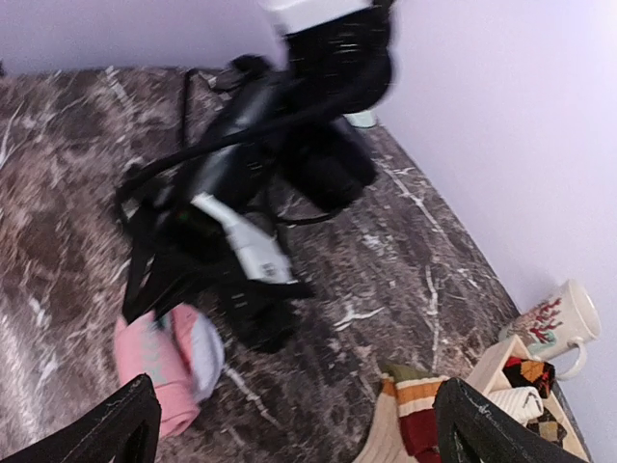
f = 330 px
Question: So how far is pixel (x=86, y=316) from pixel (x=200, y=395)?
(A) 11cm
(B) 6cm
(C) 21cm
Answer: A

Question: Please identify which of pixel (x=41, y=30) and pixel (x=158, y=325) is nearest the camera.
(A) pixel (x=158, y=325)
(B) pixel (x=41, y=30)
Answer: A

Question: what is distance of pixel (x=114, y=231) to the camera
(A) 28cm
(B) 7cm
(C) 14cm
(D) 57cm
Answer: A

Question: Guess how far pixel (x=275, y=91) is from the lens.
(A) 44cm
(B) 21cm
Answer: B

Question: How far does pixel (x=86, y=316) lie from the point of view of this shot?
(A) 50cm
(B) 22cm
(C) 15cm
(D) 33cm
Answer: B

